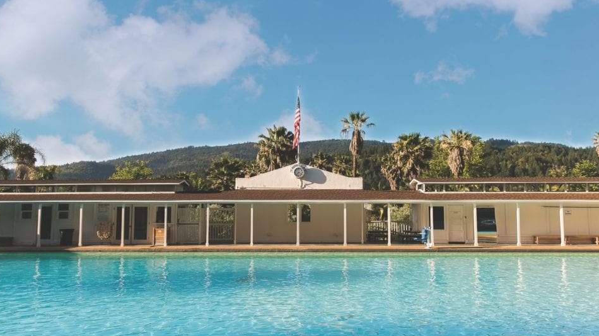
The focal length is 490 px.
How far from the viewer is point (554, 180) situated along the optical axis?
24.4 metres

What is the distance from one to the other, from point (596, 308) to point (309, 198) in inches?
513

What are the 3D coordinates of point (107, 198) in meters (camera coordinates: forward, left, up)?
(22.91, 8.85, -1.41)

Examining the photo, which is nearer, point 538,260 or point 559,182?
point 538,260

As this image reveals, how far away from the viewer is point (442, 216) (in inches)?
954

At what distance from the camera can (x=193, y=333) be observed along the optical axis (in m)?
9.14

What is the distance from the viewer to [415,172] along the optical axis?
132 feet

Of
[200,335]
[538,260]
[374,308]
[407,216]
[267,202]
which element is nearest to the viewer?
[200,335]

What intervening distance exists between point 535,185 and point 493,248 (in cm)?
657

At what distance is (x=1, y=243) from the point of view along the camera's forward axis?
2354cm

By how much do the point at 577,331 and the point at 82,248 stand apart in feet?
63.3

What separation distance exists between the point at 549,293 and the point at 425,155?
93.8 ft

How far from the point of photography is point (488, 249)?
20965mm

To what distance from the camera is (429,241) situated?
2219cm

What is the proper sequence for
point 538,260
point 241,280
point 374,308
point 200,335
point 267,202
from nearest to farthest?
point 200,335
point 374,308
point 241,280
point 538,260
point 267,202

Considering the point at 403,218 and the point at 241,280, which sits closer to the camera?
the point at 241,280

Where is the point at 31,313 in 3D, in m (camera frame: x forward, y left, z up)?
(10.62, 5.72, -3.10)

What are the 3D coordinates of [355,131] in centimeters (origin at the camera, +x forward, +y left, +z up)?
(4312, -489, 317)

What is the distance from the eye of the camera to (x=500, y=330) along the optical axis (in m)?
9.18

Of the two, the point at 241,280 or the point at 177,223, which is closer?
the point at 241,280

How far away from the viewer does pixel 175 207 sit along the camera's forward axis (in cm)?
2465

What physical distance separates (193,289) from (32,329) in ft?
14.5

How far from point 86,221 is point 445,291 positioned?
18.6 metres
